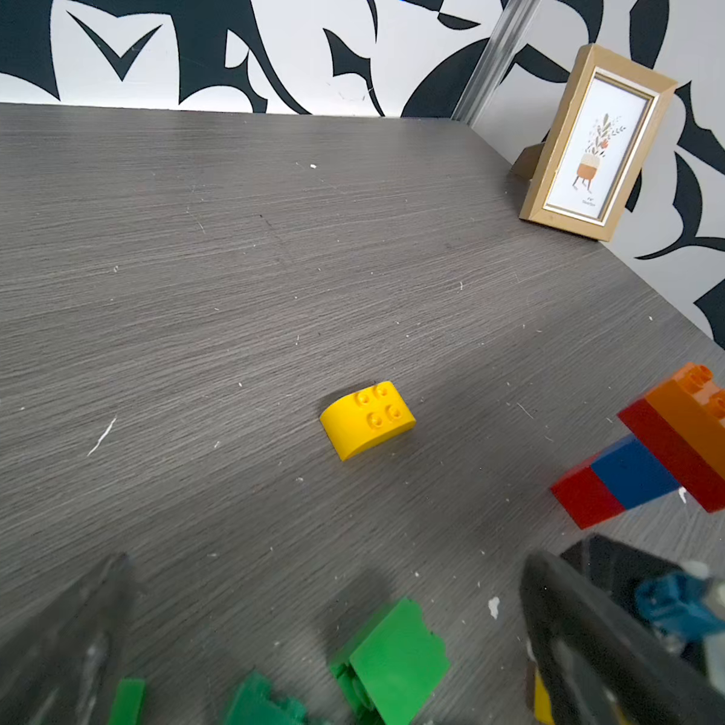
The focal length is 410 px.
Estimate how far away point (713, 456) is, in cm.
21.5
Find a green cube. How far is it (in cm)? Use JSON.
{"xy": [389, 668], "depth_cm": 17.4}
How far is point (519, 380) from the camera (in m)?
0.363
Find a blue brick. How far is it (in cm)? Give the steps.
Location: (634, 476)
Endpoints: (613, 494), (654, 457)
Span in the image = √((654 − 613)² + (494 − 457)²) = 55 px
True span ≈ 3.5 cm
Distance = focal length × true span / span in the image = 410 × 3.5 / 55 = 26.1 cm
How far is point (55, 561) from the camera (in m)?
0.186
